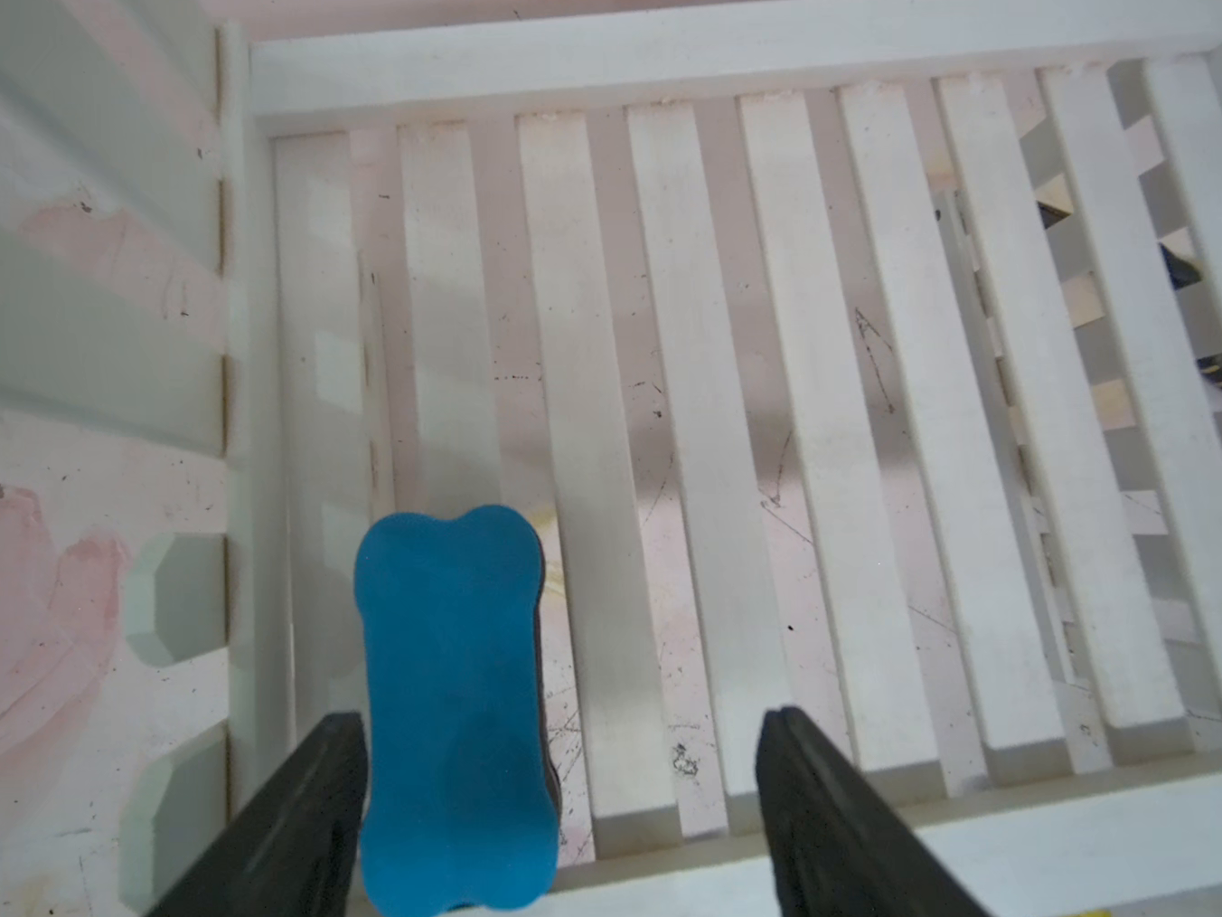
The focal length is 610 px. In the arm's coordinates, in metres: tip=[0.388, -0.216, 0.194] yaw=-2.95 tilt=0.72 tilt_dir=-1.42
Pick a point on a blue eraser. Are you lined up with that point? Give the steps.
Blue eraser: at (456, 842)
Spot straight below the gripper: (558, 708)
Offset right in the picture ≈ -0.019 m
Offset up in the picture ≈ -0.022 m
Picture right, in the arm's axes = (cos(yaw), sin(yaw)) = (cos(-2.95), sin(-2.95)) = (-0.982, -0.190)
Picture up, in the arm's axes = (-sin(yaw), cos(yaw)) = (0.190, -0.982)
Move = offset right × picture right + offset up × picture up = -0.019 × (-0.982, -0.190) + (-0.022) × (0.190, -0.982) = (0.014, 0.025) m
New position = tip + move = (0.388, -0.216) + (0.014, 0.025) = (0.402, -0.191) m
Length of the move = √(0.014² + 0.025²) = 0.029 m
Lined up (within 0.02 m)? 0.029 ≥ 0.02, so no
